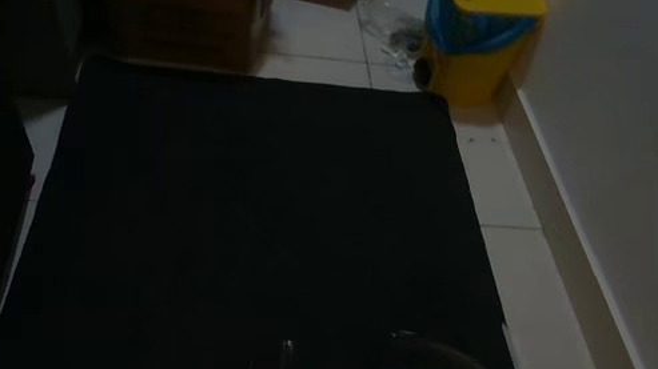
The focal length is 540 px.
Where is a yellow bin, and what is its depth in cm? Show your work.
Location: (487, 7)
Opposite edges: (428, 3), (515, 53)
Size in pixels = sqrt((515 - 428)^2 + (53 - 3)^2) = 100 px
True size ≈ 22.0 cm
Depth = focal length * true size / size in pixels = 540 * 22.0 / 100 = 118.8 cm
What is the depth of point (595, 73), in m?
0.975
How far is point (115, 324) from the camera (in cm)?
85.1
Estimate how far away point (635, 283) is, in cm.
86.6
